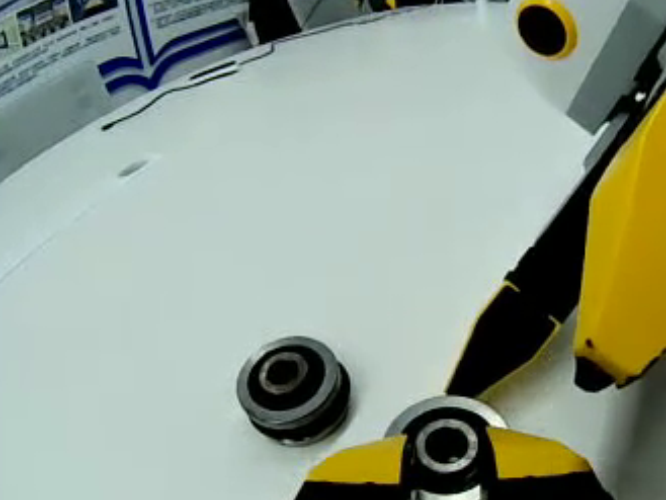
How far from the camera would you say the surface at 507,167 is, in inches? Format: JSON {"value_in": 11.1}
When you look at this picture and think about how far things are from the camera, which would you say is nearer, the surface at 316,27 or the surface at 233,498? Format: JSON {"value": "surface at 233,498"}
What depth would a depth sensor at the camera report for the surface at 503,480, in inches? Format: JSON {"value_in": 3.1}
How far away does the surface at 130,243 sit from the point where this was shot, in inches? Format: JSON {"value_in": 12.7}
